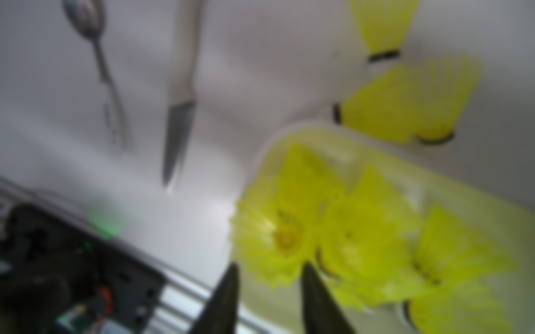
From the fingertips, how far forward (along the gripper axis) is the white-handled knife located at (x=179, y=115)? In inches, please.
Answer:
5.7 inches
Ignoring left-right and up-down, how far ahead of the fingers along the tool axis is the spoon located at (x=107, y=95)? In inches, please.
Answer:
5.9 inches
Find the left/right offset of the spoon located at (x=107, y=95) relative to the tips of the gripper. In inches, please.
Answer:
left: 6.9 inches
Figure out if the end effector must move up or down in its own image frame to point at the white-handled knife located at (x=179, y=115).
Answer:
up
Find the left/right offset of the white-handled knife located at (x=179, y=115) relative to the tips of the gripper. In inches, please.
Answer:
left: 3.8 inches
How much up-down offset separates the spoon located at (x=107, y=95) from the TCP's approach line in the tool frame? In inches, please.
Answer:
up: 2.4 inches
